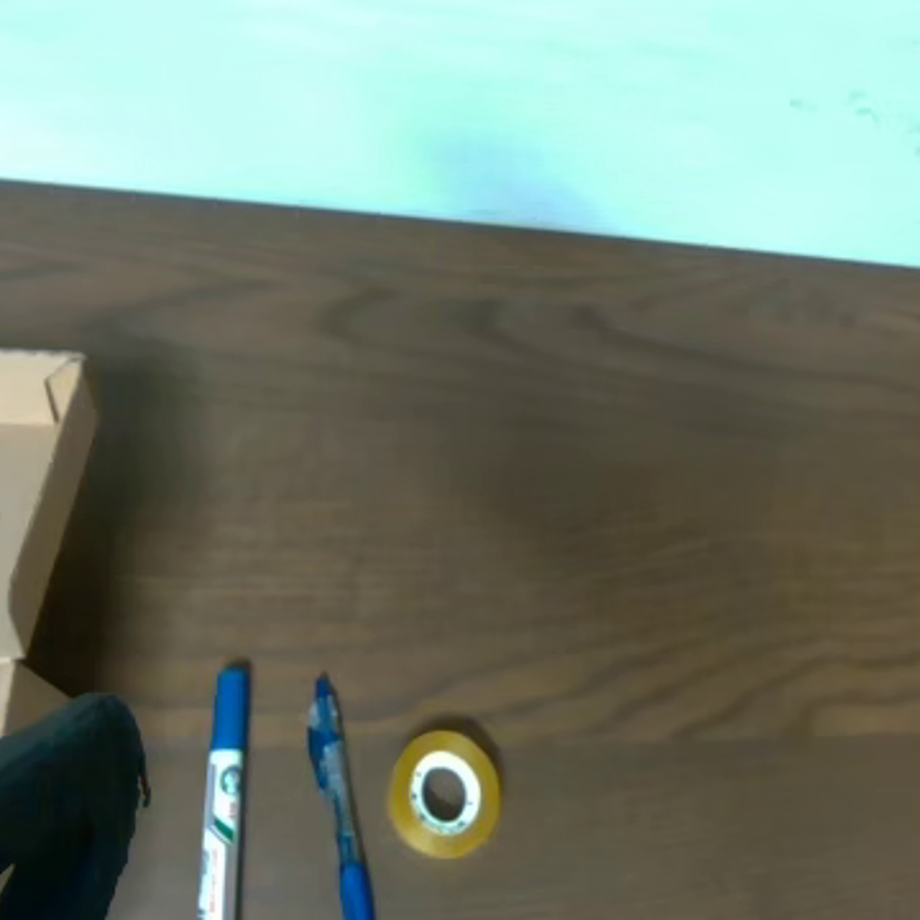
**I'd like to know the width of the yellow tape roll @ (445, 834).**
5.3 cm

